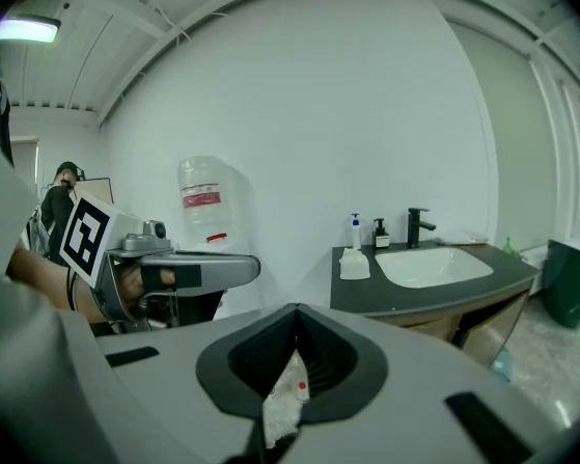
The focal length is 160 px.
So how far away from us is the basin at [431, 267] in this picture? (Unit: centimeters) 52.3 cm.
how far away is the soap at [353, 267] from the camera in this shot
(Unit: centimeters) Around 45.8 cm.
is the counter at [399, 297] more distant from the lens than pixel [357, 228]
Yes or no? No
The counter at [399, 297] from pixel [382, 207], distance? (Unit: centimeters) Straight line: 48.7 cm.
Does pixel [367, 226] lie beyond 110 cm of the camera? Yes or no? No
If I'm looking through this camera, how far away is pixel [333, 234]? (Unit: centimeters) Somewhere near 78.2 cm.
